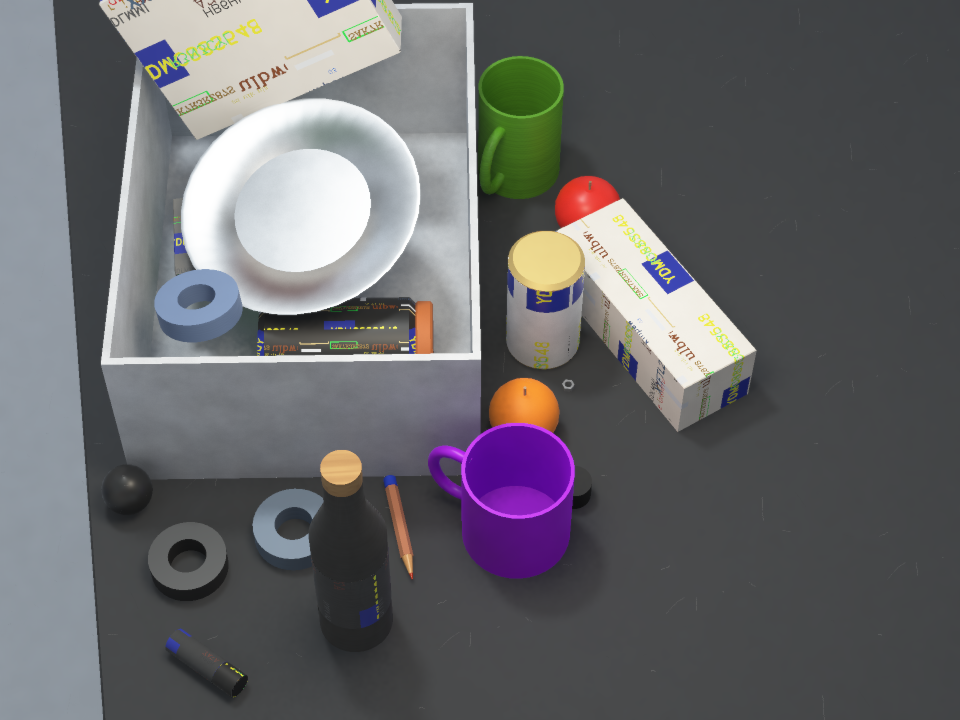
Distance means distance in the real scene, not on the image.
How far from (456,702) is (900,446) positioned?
0.456m

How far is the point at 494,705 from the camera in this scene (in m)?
1.560

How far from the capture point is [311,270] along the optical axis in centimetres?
166.8

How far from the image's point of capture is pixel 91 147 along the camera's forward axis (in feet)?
6.252

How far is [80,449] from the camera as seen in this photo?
8.353 ft

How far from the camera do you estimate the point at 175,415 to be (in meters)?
1.605

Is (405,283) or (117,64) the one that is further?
(117,64)

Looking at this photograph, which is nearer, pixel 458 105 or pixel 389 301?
pixel 389 301

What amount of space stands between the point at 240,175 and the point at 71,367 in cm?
98.5

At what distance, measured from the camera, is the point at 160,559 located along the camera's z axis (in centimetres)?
161.5

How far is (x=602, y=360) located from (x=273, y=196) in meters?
0.328

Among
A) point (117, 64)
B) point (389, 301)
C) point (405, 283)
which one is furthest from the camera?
point (117, 64)

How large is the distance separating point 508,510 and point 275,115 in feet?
1.327

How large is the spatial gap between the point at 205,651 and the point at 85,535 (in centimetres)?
94.8

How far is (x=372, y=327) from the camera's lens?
1.665 meters

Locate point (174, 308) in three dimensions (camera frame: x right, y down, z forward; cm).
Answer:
(-25.2, -4.3, 161.8)

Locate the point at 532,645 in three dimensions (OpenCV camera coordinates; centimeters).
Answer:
(4.3, 23.2, 159.1)

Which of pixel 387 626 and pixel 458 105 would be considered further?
pixel 458 105

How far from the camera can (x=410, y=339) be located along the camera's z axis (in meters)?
1.664

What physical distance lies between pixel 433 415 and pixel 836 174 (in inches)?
20.56

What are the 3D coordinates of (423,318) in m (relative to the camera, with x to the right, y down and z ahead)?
(-0.048, -0.035, 1.674)

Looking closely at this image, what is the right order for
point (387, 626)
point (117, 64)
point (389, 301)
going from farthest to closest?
1. point (117, 64)
2. point (389, 301)
3. point (387, 626)

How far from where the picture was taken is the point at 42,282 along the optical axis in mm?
2707
